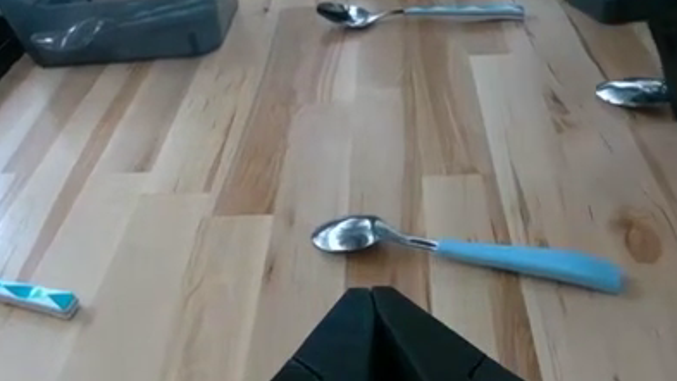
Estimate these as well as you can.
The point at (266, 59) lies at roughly 18.6 in from the camera.
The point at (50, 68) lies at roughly 19.7 in from the camera.
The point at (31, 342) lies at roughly 10.8 in from the camera.
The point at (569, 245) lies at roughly 11.5 in from the camera.
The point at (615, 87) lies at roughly 15.1 in from the camera.
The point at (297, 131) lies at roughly 15.4 in from the camera.
